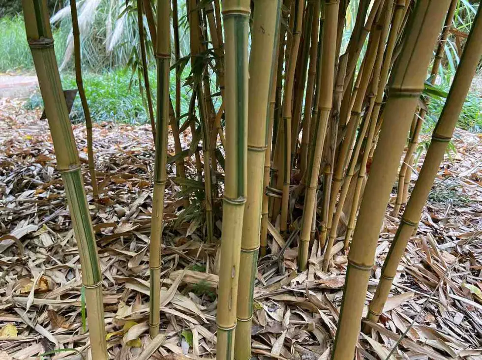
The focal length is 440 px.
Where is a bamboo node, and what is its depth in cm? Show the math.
Location: (404, 92)
Edge pixels: (388, 92), (421, 92)
Span in pixels = 421 − 388 = 33 px
Physical span ≈ 5.0 cm
Distance from the camera = focal length × physical span ÷ span in pixels = 440 × 5.0 ÷ 33 = 66.7 cm
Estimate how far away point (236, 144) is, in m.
0.667
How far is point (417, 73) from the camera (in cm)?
65.1
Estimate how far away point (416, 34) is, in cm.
64.1
